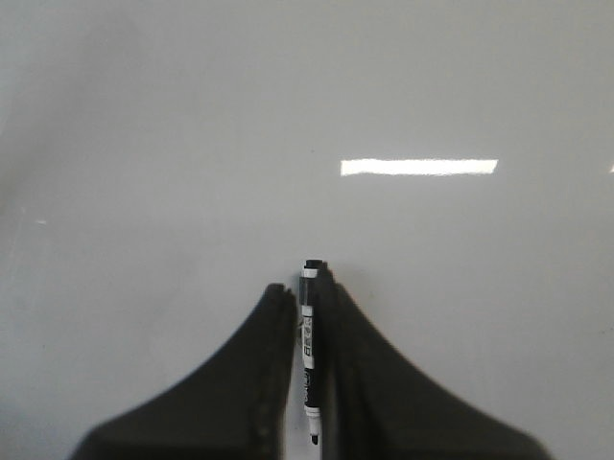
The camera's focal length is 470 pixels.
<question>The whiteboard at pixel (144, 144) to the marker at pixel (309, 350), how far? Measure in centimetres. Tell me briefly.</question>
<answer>roughly 29.7 cm</answer>
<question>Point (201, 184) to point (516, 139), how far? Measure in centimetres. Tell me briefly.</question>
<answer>roughly 25.4 cm</answer>
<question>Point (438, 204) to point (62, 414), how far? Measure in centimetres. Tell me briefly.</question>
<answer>roughly 35.0 cm</answer>
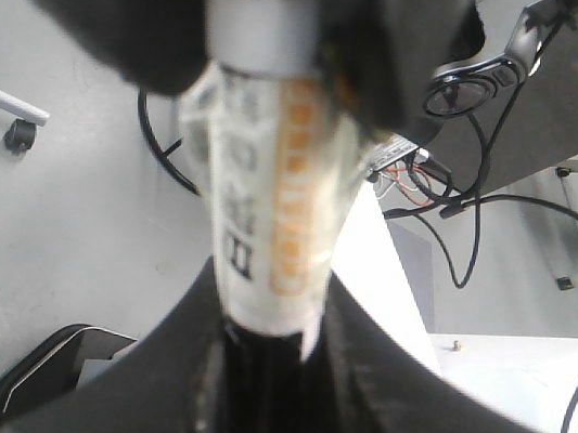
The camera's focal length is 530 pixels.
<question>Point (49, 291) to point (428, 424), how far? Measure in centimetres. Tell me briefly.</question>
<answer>roughly 101.8 cm</answer>
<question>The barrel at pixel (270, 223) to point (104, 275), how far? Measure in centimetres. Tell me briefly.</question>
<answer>roughly 104.1 cm</answer>
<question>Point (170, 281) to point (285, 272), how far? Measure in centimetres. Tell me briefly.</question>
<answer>roughly 109.0 cm</answer>
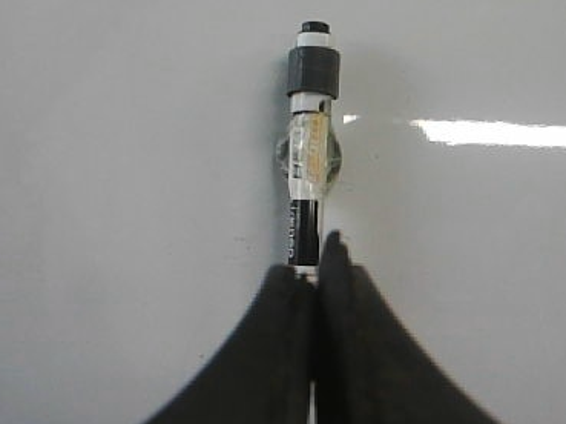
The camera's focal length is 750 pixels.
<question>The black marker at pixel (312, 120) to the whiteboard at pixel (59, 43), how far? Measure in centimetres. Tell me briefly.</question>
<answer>roughly 12.8 cm</answer>
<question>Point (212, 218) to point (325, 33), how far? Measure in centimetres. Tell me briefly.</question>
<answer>roughly 10.1 cm</answer>
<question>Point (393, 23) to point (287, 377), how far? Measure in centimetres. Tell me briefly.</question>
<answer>roughly 29.0 cm</answer>
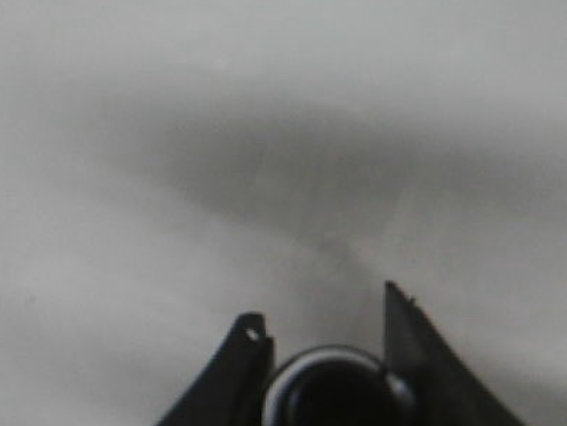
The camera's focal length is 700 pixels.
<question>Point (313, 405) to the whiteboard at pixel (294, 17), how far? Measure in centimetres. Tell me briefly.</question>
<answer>roughly 10.6 cm</answer>
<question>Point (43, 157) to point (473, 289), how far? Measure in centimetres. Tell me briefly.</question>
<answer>roughly 11.0 cm</answer>
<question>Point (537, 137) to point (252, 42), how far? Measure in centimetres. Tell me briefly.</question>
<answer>roughly 7.0 cm</answer>
